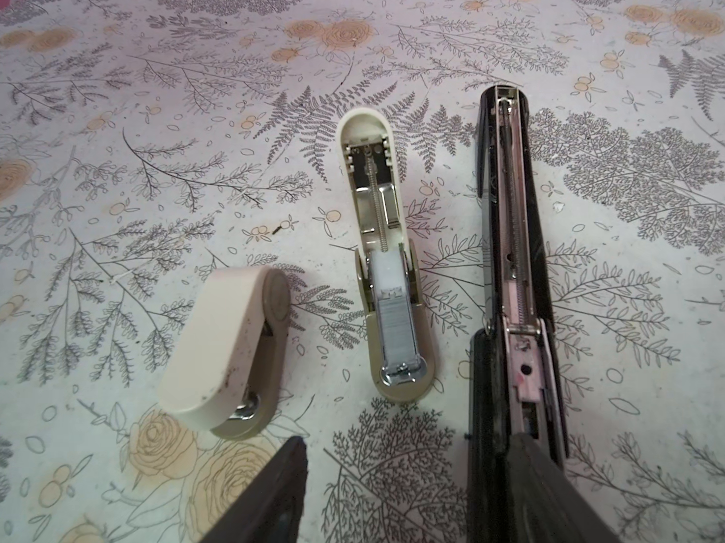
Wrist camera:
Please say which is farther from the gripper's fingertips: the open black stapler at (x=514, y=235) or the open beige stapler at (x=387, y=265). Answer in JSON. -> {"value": "open black stapler"}
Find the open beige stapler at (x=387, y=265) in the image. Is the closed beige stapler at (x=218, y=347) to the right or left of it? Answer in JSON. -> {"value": "left"}
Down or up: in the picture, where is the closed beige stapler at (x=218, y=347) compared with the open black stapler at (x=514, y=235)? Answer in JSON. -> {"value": "down"}
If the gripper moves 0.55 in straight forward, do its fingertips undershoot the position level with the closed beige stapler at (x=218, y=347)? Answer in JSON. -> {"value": true}
